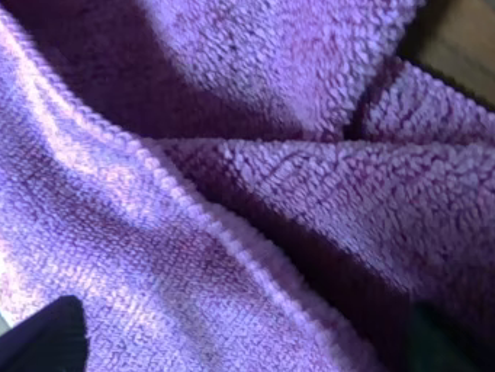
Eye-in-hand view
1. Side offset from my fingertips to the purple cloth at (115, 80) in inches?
1.4 inches left
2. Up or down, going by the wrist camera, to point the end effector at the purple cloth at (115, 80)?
up
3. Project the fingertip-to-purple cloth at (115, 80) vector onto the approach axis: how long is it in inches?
about 2.2 inches
